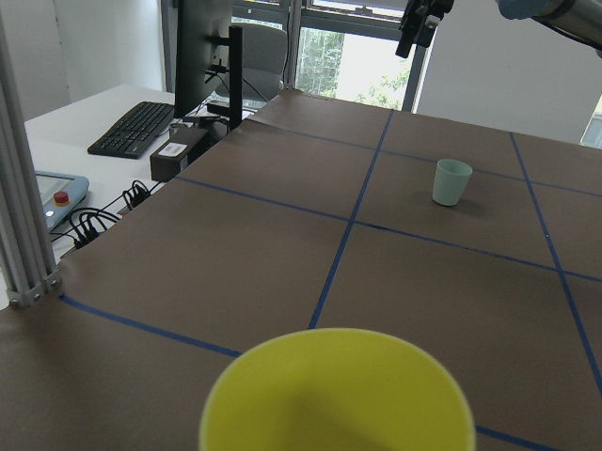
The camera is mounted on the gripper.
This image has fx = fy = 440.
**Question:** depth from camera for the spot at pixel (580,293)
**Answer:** 76.3 centimeters

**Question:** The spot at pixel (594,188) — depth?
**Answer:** 115.3 centimeters

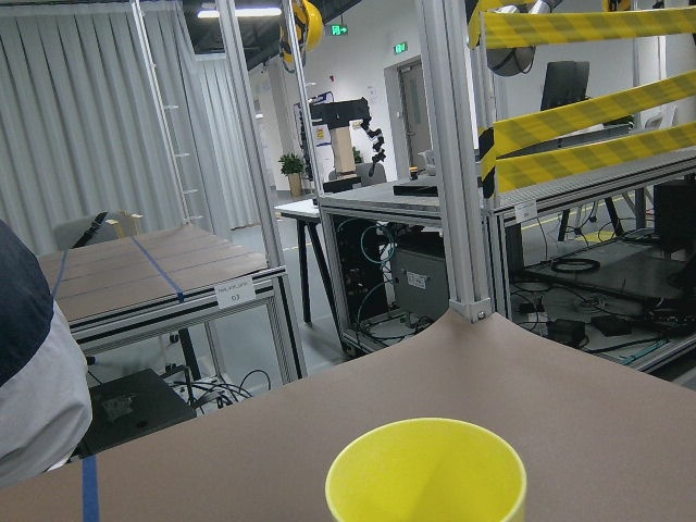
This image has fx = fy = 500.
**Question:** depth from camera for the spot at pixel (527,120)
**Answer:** 142.7 centimeters

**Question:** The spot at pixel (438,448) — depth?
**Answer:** 23.7 centimeters

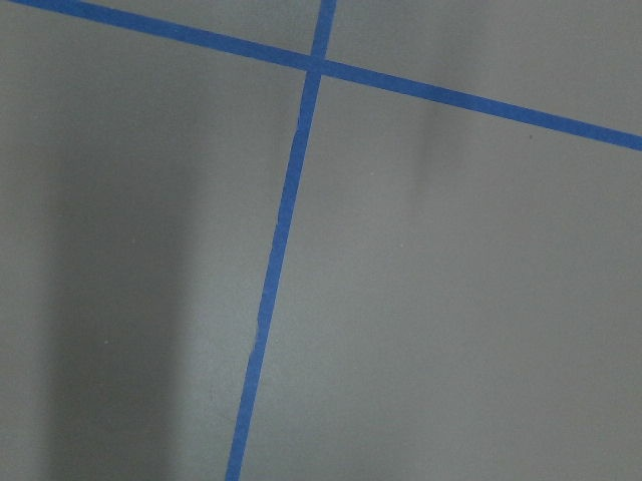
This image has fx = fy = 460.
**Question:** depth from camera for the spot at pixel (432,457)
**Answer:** 36.4 centimeters

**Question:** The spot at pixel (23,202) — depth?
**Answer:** 30.4 centimeters

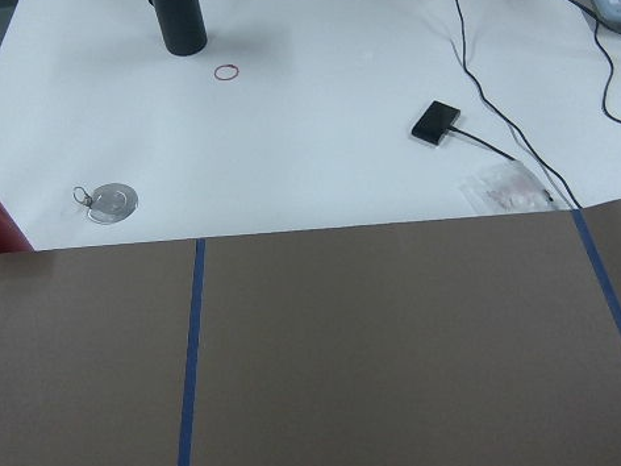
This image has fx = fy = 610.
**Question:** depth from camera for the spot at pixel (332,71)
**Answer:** 94.5 centimeters

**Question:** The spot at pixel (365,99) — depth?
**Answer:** 90.7 centimeters

